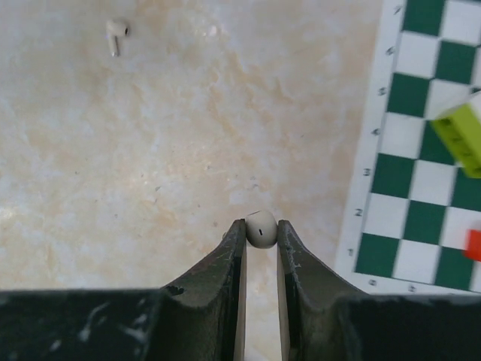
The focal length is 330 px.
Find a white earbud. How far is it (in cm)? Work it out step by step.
Location: (260, 219)
Endpoints: (261, 210), (261, 247)
Size in pixels = 247 - 210 = 37 px
Real size ≈ 1.6 cm
Distance = focal length × real size / size in pixels = 330 × 1.6 / 37 = 14.3 cm
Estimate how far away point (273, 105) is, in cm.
29.4
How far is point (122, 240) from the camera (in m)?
0.30
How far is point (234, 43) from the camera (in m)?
0.29
